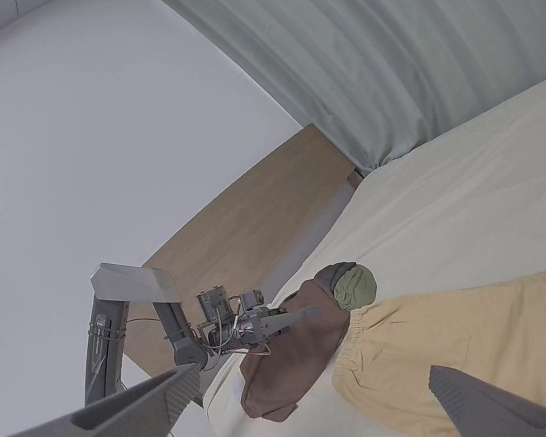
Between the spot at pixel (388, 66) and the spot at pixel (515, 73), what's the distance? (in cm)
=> Around 55.8 centimeters.
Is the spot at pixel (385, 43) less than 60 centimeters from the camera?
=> No.
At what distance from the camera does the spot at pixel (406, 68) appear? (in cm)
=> Around 98.0 centimeters.
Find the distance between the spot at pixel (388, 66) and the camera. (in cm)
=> Around 99.7 centimeters.
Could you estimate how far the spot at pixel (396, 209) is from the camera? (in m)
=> Around 0.772 meters.
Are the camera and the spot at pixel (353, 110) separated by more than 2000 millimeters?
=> No.
